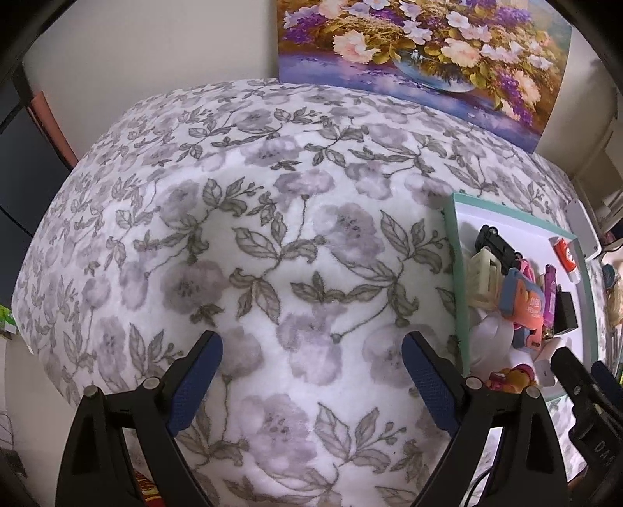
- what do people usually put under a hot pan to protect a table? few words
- A trivet or heat mat
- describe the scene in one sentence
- A wrist camera looks down at a table with a grey-and-white floral cloth, a green-rimmed tray of small toys and other items on the right, and a painting of flowers behind it.
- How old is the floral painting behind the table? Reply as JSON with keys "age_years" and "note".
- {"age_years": null, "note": "can't tell the painting's age from a photo"}
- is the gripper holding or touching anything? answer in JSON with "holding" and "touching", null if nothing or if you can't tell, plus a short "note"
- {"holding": null, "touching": null, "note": "jaws are open with nothing between them; no clear contact visible"}
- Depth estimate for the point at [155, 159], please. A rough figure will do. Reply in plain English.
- From the viewpoint of this photo, the point at [155, 159] is 0.30 meters away.
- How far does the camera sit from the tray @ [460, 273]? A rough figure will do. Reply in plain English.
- The depth at the tray @ [460, 273] is 0.19 meters.
